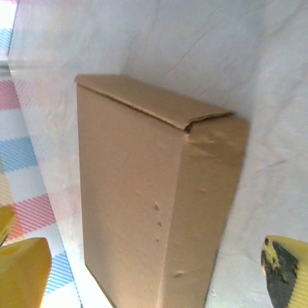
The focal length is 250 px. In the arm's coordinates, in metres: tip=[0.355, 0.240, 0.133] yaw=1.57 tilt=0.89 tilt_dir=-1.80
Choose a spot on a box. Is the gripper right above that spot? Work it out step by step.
Box: pixel (141, 180)
Spot straight below the gripper: (294, 173)
Offset right in the picture ≈ -0.095 m
Offset up in the picture ≈ -0.018 m
Picture right, in the arm's axes = (cos(yaw), sin(yaw)) = (cos(1.57), sin(1.57)) = (0.001, 1.000)
Picture up, in the arm's axes = (-sin(yaw), cos(yaw)) = (-1.000, 0.001)
Move = offset right * picture right + offset up * picture up = -0.095 * (0.001, 1.000) + (-0.018) * (-1.000, 0.001) = (0.018, -0.095) m
Goal = tip + move = (0.355, 0.240) + (0.018, -0.095) = (0.373, 0.145) m
Distance to move = sqrt(0.018^2 + (-0.095)^2) = 0.097 m
Lined up (within 0.02 m)? 0.097 >= 0.02, so no
